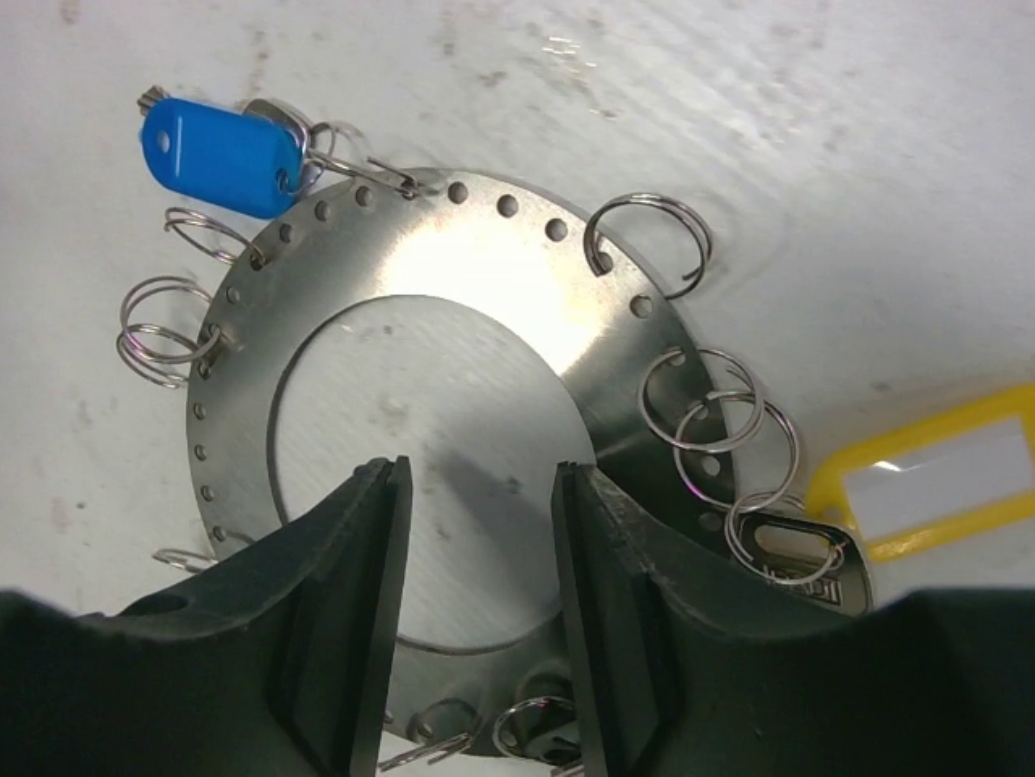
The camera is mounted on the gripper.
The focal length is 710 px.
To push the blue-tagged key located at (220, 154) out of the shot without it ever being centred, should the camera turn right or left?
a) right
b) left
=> a
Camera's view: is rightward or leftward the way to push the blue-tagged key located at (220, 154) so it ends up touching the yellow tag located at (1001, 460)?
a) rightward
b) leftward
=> a
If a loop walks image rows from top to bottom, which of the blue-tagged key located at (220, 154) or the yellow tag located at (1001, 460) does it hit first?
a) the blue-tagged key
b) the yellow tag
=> a
